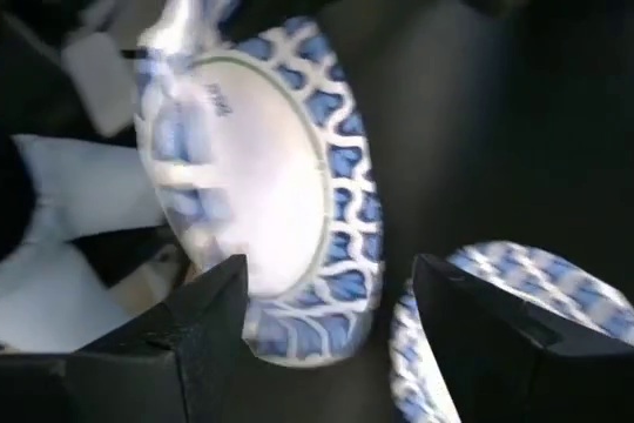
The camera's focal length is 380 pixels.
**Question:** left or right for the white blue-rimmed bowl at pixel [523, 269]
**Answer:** Right.

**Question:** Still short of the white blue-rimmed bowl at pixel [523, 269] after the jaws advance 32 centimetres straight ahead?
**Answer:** Nope.

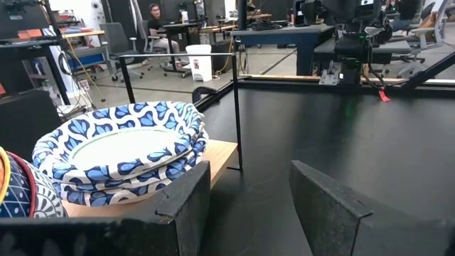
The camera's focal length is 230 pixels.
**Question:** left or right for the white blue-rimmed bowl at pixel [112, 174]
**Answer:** Left.

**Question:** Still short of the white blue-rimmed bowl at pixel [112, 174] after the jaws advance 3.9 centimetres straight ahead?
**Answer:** Yep.

